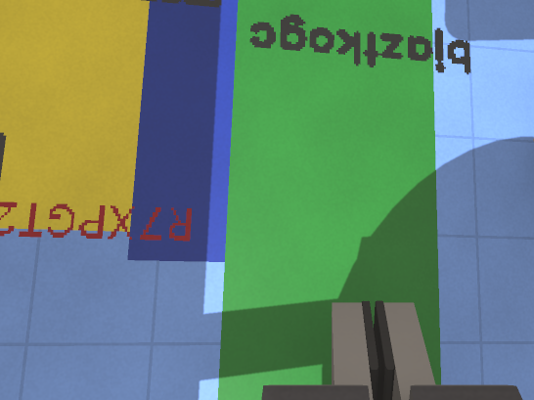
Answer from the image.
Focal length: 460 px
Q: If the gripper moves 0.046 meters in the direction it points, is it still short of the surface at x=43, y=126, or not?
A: No.
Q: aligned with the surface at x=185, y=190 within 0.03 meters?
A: No.
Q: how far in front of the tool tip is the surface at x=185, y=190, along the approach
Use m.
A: 0.024
